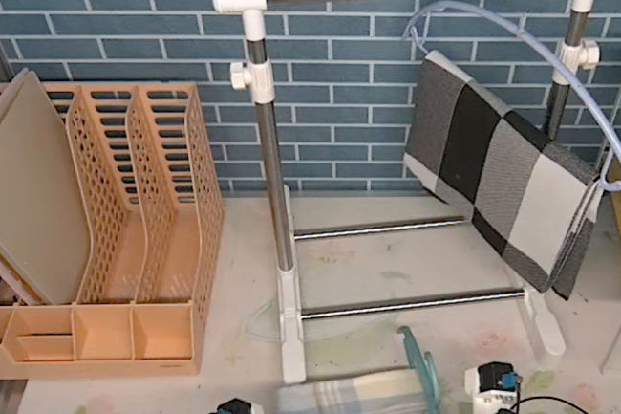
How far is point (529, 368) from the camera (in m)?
1.022
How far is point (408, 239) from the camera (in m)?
1.169
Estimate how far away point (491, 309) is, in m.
1.068
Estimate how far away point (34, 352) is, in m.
0.997
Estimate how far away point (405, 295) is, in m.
1.107
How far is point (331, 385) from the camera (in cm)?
92.3
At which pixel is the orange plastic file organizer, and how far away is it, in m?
(151, 242), 1.056 m
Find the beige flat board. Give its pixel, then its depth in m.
(27, 202), 1.018 m
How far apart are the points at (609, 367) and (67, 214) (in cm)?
81.1
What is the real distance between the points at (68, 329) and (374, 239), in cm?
48.3
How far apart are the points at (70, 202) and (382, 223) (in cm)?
48.1
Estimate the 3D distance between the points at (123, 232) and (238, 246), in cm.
19.3
